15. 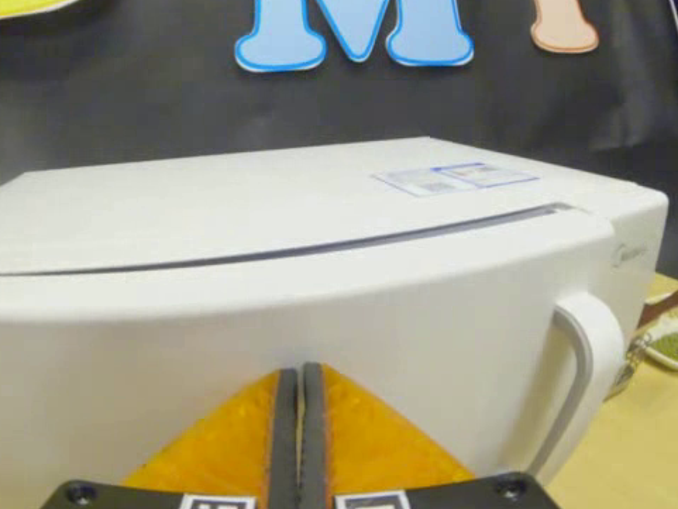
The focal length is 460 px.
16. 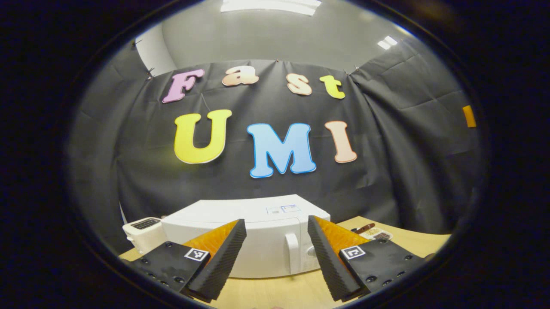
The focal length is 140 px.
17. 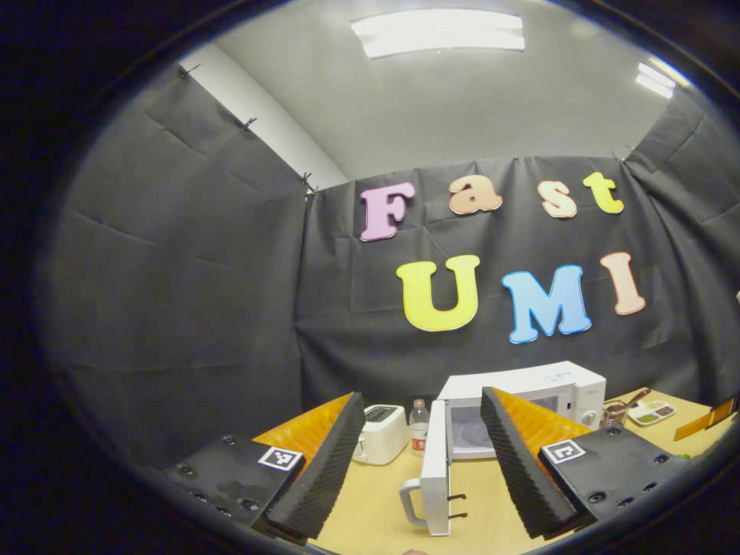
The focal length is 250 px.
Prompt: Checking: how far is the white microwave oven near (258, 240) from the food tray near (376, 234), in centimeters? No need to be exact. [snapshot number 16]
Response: 54 centimetres.

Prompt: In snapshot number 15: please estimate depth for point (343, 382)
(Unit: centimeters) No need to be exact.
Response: 14 centimetres.

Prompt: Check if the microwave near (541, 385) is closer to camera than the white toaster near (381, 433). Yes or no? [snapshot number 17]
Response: Yes.

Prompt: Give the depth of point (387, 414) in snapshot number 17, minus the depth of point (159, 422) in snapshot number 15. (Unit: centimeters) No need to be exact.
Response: 51 centimetres.

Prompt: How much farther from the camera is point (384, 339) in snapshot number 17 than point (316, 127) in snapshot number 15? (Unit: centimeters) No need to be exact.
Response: 42 centimetres.

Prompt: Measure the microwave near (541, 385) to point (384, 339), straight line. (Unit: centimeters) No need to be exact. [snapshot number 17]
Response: 62 centimetres.

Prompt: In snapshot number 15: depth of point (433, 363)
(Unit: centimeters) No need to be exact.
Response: 17 centimetres.

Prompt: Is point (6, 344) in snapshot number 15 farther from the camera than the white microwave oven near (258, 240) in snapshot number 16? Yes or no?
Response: No.

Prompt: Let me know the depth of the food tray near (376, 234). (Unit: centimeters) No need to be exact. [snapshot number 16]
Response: 38 centimetres.

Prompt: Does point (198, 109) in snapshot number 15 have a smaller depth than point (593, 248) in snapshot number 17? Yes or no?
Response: Yes.

